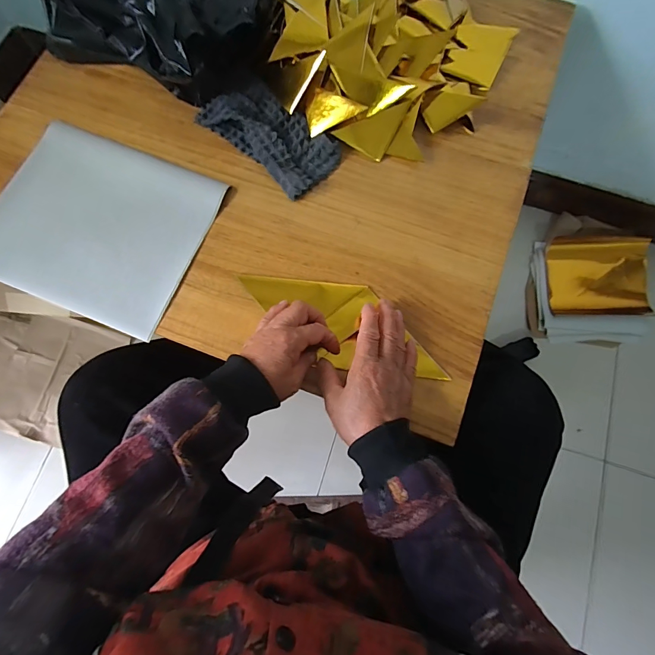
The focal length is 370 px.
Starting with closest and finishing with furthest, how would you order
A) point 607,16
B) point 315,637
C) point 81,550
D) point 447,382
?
point 315,637 < point 81,550 < point 447,382 < point 607,16

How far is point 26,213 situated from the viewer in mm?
435

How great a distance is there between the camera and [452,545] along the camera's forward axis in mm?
292

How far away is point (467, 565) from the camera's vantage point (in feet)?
0.927

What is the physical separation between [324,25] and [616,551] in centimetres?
212.7

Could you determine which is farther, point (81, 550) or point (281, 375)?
point (281, 375)

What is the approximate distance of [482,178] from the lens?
46.2 cm

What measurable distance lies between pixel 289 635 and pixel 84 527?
15.7cm

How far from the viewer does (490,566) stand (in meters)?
0.279

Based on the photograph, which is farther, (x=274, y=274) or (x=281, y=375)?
(x=274, y=274)

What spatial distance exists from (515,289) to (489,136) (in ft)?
1.775

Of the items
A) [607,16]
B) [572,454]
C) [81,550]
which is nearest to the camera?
[81,550]

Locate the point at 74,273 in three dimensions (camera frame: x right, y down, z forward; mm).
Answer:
(-298, -64, 430)

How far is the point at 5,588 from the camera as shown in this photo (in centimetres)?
21.6

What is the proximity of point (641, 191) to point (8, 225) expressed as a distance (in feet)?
3.839

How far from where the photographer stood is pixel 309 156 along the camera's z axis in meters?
0.456

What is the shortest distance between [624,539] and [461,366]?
69.40 inches

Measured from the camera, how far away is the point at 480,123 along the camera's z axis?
485mm

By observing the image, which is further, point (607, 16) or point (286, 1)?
point (607, 16)

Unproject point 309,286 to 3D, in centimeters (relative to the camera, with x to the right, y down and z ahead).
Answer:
(-2.0, -4.8, 42.3)

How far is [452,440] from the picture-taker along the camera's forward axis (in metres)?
0.384

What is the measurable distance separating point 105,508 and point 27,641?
0.073 metres

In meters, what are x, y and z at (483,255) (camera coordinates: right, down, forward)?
(0.187, -0.086, 0.437)
